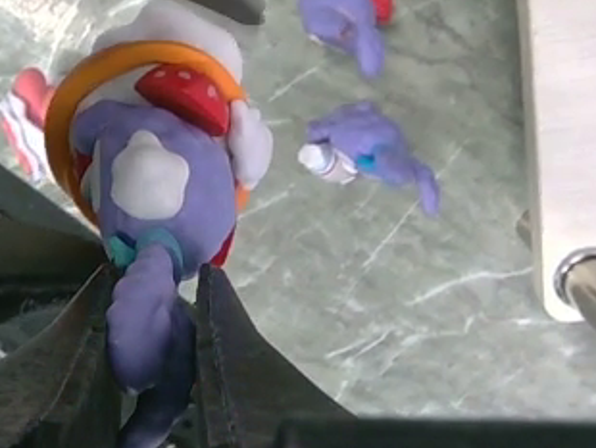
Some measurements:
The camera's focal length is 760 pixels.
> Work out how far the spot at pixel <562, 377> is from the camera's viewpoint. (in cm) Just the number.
45.6
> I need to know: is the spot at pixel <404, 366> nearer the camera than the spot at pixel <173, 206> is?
Nope.
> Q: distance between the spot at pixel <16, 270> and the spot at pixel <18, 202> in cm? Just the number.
31.0
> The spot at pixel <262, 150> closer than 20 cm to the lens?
Yep.
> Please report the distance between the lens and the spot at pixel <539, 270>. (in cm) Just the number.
36.5
